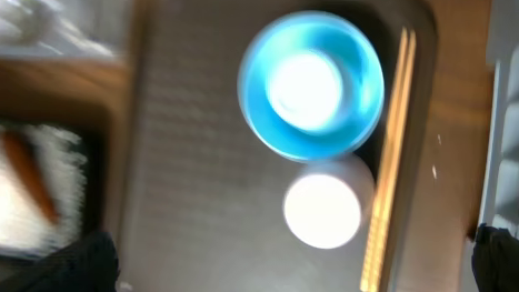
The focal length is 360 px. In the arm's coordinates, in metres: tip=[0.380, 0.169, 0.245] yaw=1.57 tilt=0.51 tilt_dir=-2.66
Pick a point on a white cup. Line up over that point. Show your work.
White cup: at (330, 191)
Going straight down, the gripper lands at: (346, 181)
Gap right in the picture ≈ -0.010 m
Gap up in the picture ≈ -0.007 m
Picture right, in the arm's axes = (cos(yaw), sin(yaw)) = (cos(1.57), sin(1.57)) = (0.001, 1.000)
Picture up, in the arm's axes = (-sin(yaw), cos(yaw)) = (-1.000, 0.001)
Move = gap right · picture right + gap up · picture up = -0.010 · (0.001, 1.000) + (-0.007) · (-1.000, 0.001) = (0.007, -0.010) m
New position = tip + move = (0.380, 0.169) + (0.007, -0.010) = (0.387, 0.159) m
Distance to move = √(0.007² + (-0.010)²) = 0.012 m
Lined up already (within 0.02 m)? 0.012 < 0.02, so yes
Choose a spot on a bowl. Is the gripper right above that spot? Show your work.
Bowl: at (310, 76)
Going straight down, the gripper lands at: (346, 181)
Gap right in the picture ≈ -0.024 m
Gap up in the picture ≈ 0.074 m
Picture right, in the arm's axes = (cos(yaw), sin(yaw)) = (cos(1.57), sin(1.57)) = (0.001, 1.000)
Picture up, in the arm's axes = (-sin(yaw), cos(yaw)) = (-1.000, 0.001)
Move = gap right · picture right + gap up · picture up = -0.024 · (0.001, 1.000) + 0.074 · (-1.000, 0.001) = (-0.074, -0.024) m
New position = tip + move = (0.380, 0.169) + (-0.074, -0.024) = (0.306, 0.145) m
Distance to move = √((-0.074)² + (-0.024)²) = 0.078 m
Lined up (within 0.02 m)? 0.078 ≥ 0.02, so no
